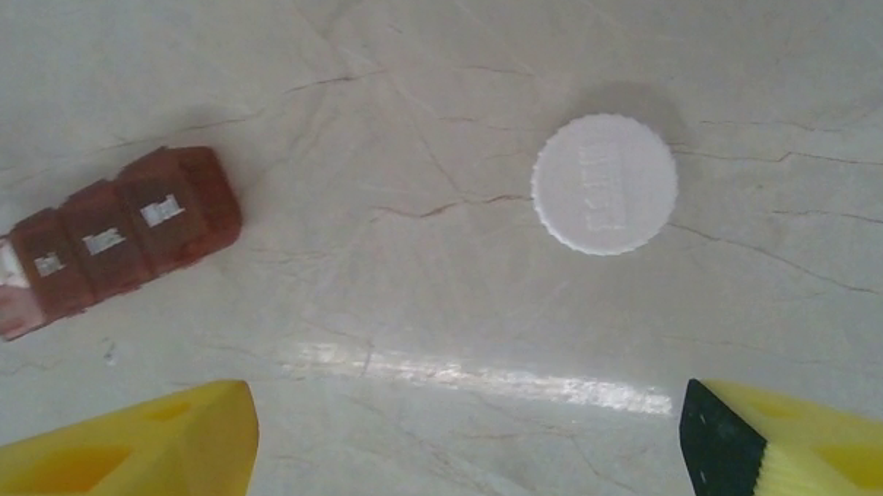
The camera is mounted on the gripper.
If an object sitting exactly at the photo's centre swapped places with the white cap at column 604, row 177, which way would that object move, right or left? right
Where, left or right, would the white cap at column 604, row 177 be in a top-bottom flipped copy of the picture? right
